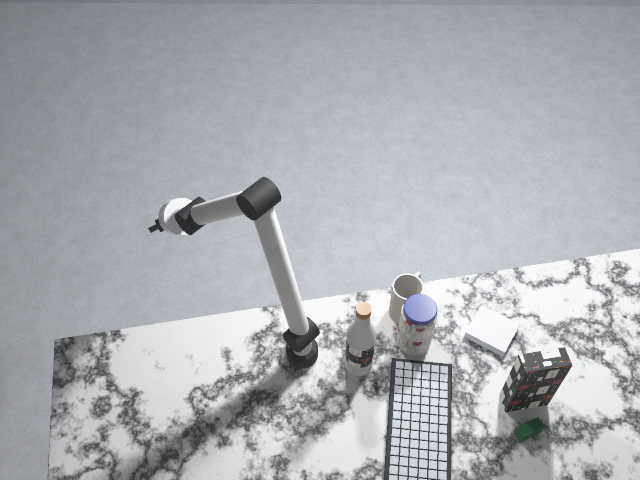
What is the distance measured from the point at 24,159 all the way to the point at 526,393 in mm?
2364

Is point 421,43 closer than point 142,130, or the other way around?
point 142,130

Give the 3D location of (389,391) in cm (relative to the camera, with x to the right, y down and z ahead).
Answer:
(14.7, 32.0, 148.5)

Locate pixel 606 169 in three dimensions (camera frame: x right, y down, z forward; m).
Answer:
(1.192, -0.293, 2.921)

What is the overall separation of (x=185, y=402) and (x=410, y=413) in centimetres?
47.1

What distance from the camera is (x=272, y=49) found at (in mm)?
3394

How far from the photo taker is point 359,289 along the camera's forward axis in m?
2.566

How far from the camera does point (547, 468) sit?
4.569 feet

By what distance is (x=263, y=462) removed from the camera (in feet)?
4.594

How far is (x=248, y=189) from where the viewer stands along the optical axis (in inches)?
47.14

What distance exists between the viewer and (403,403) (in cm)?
145.7

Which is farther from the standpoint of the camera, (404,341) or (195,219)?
(404,341)

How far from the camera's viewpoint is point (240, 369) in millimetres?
1523

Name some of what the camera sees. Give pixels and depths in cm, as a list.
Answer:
- mug (405, 290): 159.1 cm
- box (492, 330): 155.6 cm

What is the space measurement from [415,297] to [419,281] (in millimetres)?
79

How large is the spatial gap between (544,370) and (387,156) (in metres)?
1.755

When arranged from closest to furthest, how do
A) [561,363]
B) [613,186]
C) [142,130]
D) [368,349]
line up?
1. [561,363]
2. [368,349]
3. [613,186]
4. [142,130]

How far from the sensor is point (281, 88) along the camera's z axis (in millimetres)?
3225
